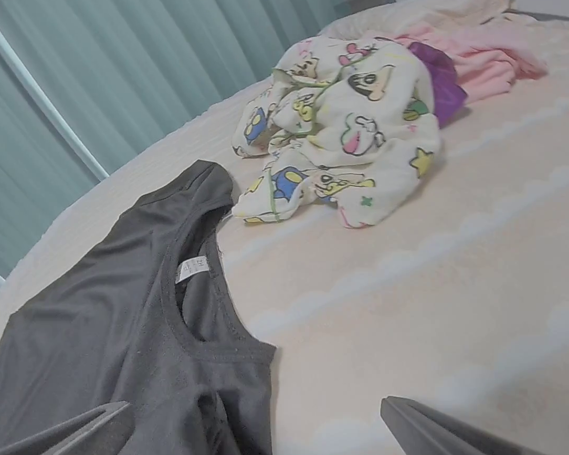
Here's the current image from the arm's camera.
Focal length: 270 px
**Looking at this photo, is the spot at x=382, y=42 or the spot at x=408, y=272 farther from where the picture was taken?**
the spot at x=382, y=42

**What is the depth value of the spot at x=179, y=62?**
50.4 inches

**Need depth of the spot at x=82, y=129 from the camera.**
51.7 inches

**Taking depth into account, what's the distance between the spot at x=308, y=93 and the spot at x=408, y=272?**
8.1 inches

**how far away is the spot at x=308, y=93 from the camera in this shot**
10.6 inches

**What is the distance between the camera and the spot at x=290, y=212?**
8.8 inches

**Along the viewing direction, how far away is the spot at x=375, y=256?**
6.5 inches

